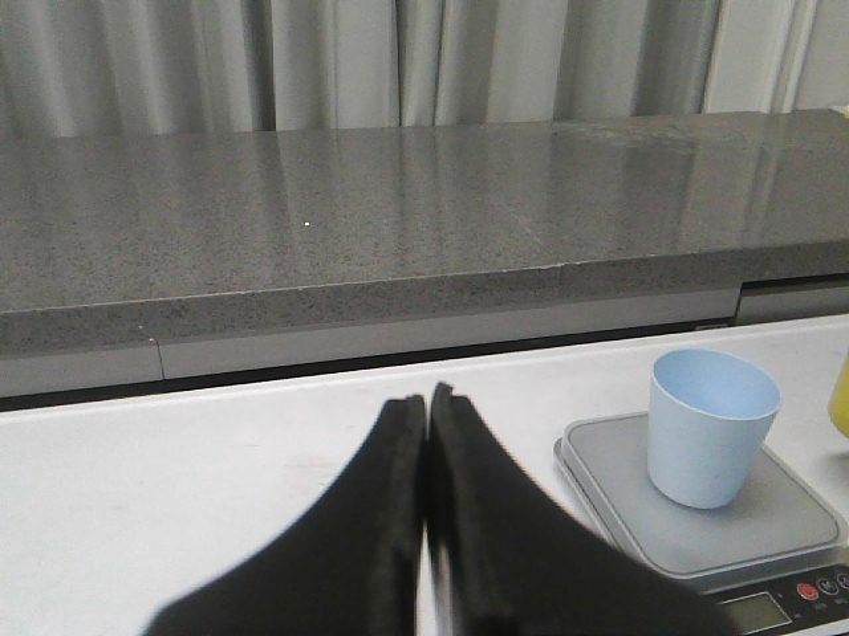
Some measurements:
longest dimension the cup at [738, 391]
~9.9 cm
